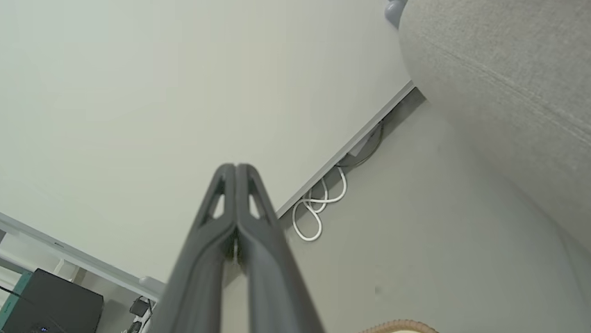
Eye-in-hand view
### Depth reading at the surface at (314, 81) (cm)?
The range from the camera to the surface at (314, 81) is 76 cm.

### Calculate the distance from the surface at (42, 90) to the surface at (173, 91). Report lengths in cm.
From the surface at (42, 90) to the surface at (173, 91) it is 28 cm.

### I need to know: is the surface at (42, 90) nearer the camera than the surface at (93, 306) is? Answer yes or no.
Yes

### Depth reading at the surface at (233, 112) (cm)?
Relative to the camera, the surface at (233, 112) sits at a depth of 76 cm.

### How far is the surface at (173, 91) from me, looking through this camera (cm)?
The surface at (173, 91) appears at a camera distance of 70 cm.

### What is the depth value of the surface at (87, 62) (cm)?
The distance between the lens and the surface at (87, 62) is 63 cm.

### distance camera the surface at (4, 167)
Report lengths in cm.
The camera is separated from the surface at (4, 167) by 71 cm.

